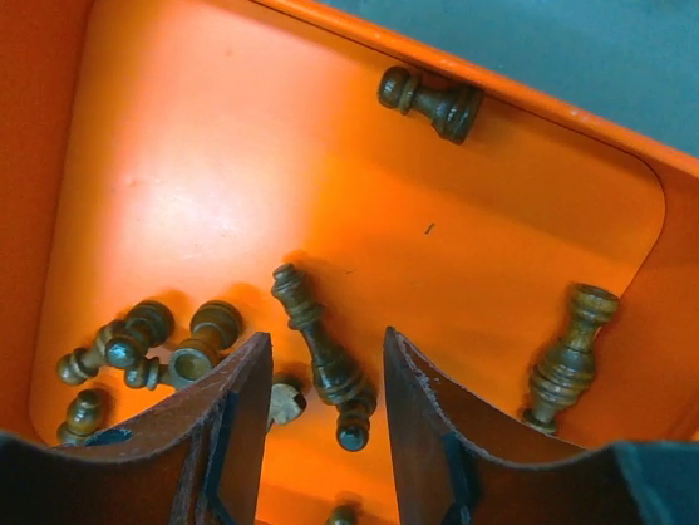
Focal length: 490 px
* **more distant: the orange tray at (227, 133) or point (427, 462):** The orange tray at (227, 133)
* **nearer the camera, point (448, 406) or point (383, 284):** Point (448, 406)
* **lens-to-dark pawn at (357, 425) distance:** 16cm
